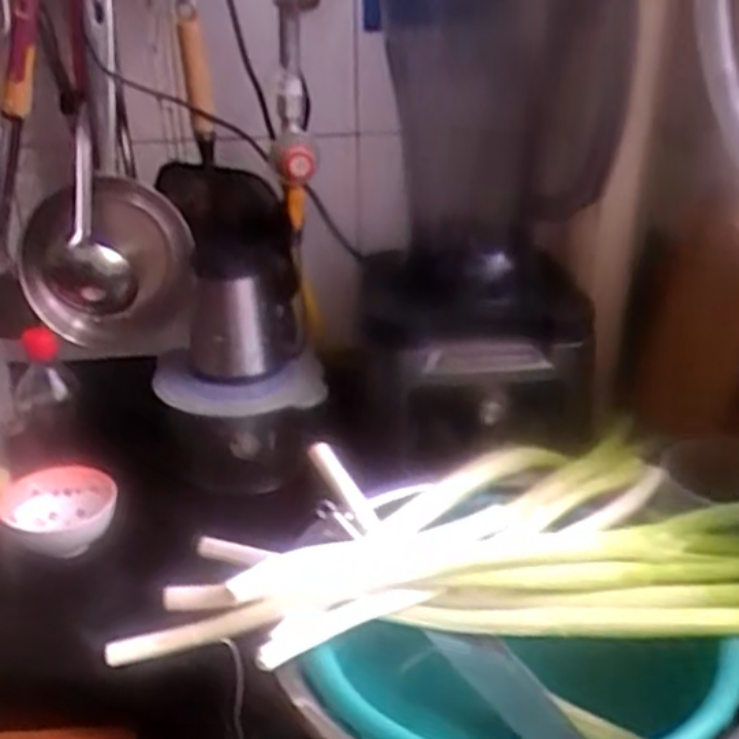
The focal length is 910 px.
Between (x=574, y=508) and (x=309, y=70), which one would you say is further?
(x=309, y=70)

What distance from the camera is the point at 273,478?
1.013 m

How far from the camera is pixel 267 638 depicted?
0.585 meters

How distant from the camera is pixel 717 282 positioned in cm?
87.9

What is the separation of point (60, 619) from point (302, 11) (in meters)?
0.670

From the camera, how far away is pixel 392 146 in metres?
1.052

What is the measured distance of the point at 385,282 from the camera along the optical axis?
1058mm

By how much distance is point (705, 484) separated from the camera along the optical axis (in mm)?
789

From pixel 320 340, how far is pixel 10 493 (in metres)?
0.396

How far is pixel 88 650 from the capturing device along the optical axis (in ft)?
2.824

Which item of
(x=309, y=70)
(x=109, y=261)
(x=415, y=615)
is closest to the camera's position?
(x=415, y=615)

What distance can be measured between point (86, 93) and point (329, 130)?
0.292 meters

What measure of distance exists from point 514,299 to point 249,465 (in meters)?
0.345

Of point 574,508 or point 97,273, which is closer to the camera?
point 574,508

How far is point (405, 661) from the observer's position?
0.671 metres

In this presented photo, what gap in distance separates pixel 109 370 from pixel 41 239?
17.9cm

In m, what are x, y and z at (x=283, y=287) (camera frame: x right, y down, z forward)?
(-0.096, -0.091, 1.017)

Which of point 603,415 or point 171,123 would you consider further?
point 171,123

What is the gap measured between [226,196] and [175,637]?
0.527 m

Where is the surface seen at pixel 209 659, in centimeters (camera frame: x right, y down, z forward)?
(-14.2, 25.7, 79.0)

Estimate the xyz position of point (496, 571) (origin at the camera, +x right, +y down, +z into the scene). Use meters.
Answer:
(0.087, 0.139, 0.618)

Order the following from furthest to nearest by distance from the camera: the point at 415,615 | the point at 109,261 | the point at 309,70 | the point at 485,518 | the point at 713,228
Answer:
1. the point at 309,70
2. the point at 109,261
3. the point at 713,228
4. the point at 485,518
5. the point at 415,615

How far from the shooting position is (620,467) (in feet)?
2.592
